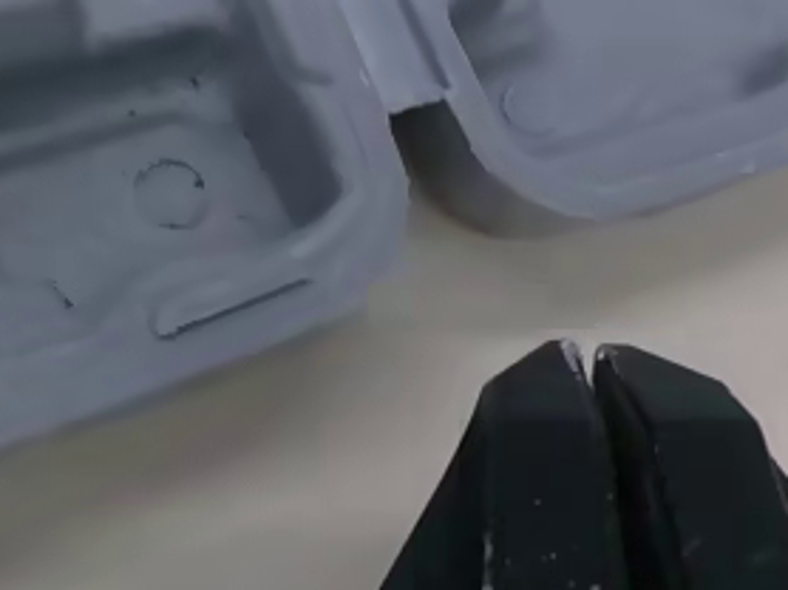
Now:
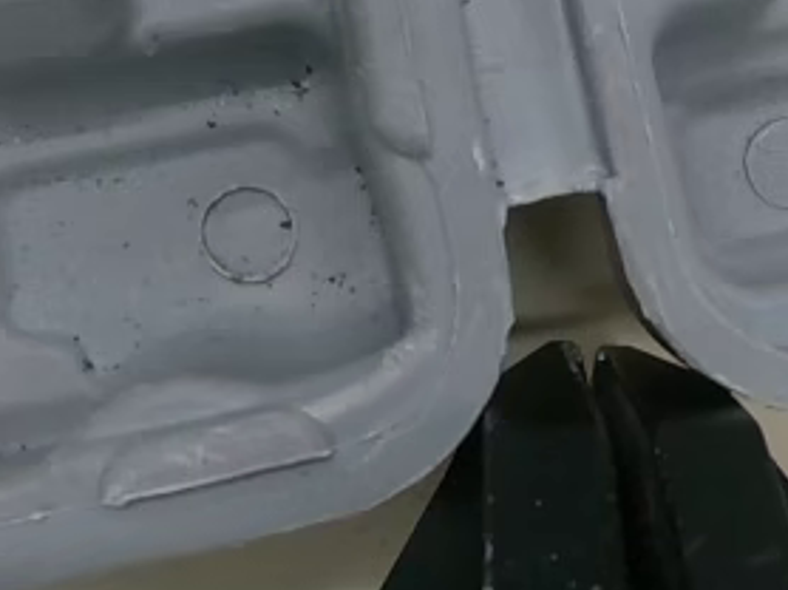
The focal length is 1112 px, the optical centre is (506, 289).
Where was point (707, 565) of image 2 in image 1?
on the gripper
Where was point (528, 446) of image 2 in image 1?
on the gripper
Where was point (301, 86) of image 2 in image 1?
moved
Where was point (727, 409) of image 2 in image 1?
on the gripper
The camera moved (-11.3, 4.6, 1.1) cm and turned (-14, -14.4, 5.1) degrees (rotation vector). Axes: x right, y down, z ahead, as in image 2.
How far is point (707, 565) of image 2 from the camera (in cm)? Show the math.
Same point in image 1: it moves with the camera, so can't triangulate
Depth by eye ≈ 6.6 cm
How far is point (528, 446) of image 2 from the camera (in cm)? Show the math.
Same point in image 1: it moves with the camera, so can't triangulate
Depth by eye ≈ 7.9 cm
